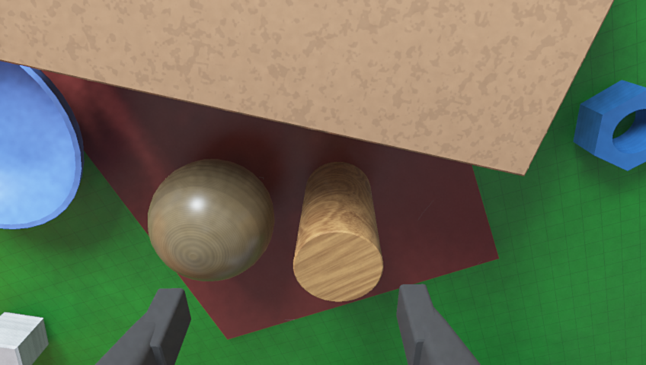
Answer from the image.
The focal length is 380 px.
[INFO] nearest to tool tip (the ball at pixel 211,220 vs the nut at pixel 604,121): the ball
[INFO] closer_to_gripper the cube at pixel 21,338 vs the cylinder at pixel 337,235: the cylinder
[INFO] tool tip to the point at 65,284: 237 mm
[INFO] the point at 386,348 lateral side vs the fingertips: right
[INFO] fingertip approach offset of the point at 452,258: 103 mm
